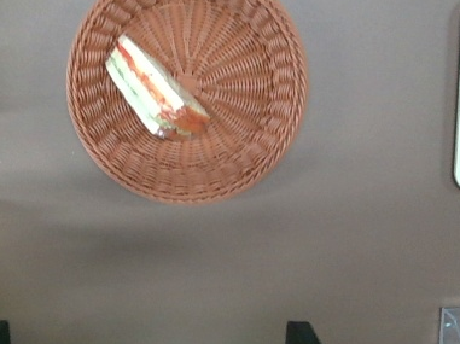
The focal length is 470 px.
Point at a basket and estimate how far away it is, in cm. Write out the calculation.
Location: (216, 28)
Endpoints: (68, 81), (306, 81)
Apparent size = 306 - 68 = 238 px
Actual size: about 29.0 cm
Distance from the camera = focal length * actual size / apparent size = 470 * 29.0 / 238 = 57.3 cm
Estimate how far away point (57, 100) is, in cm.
63.2
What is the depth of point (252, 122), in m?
0.618
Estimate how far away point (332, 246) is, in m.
0.678
